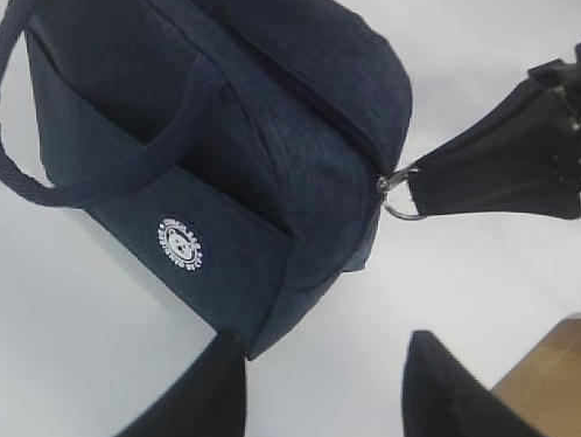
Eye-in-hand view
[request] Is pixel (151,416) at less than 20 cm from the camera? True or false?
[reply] True
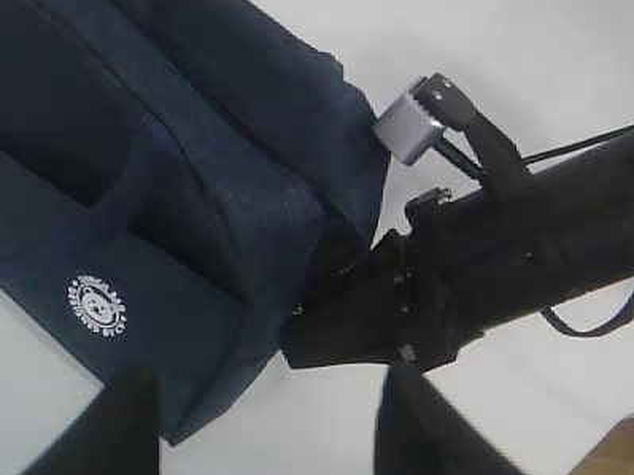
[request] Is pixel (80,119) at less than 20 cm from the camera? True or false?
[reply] False
